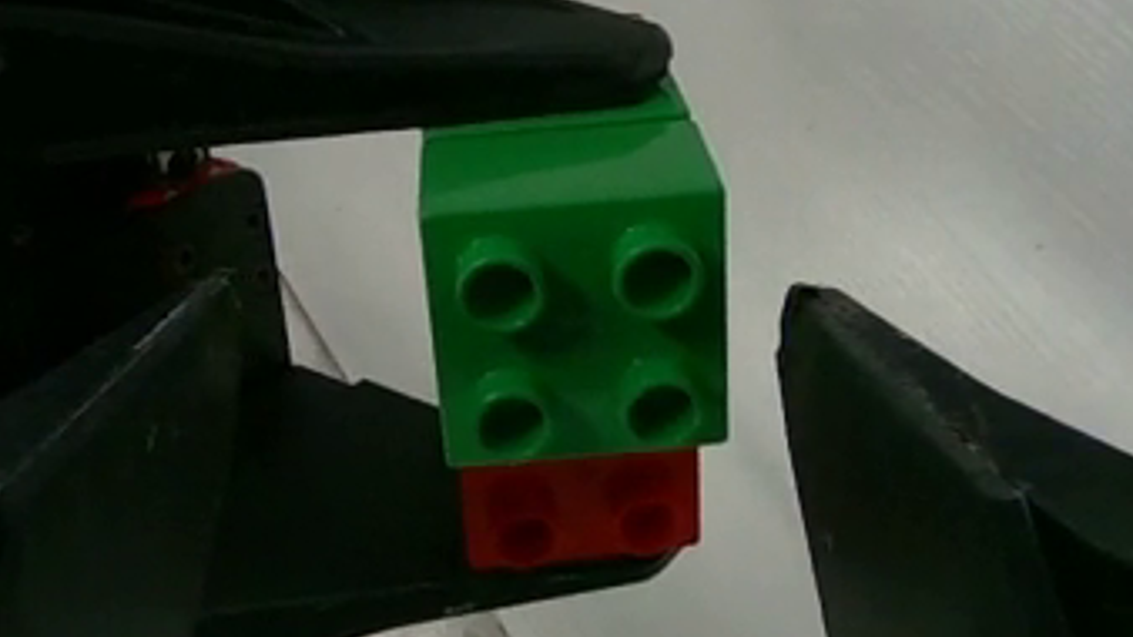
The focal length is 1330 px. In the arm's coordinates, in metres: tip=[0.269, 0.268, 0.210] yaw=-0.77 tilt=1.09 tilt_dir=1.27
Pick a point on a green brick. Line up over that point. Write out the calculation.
Green brick: pixel (574, 283)
Spot straight below the gripper: (1102, 248)
Error right in the picture ≈ 0.014 m (measured parallel to the ground, though from here the point appears left of the landing spot)
Error up in the picture ≈ 0.004 m
Picture right, in the arm's axes = (cos(yaw), sin(yaw)) = (cos(-0.77), sin(-0.77)) = (0.718, -0.696)
Picture up, in the arm's axes = (-sin(yaw), cos(yaw)) = (0.696, 0.718)
Move = error right × picture right + error up × picture up = 0.014 × (0.718, -0.696) + 0.004 × (0.696, 0.718) = (0.013, -0.007) m
Goal = tip + move = (0.269, 0.268) + (0.013, -0.007) = (0.282, 0.261) m
Length of the move = √(0.013² + (-0.007)²) = 0.015 m
Already lined up (within 0.02 m)? 0.015 < 0.02, so yes
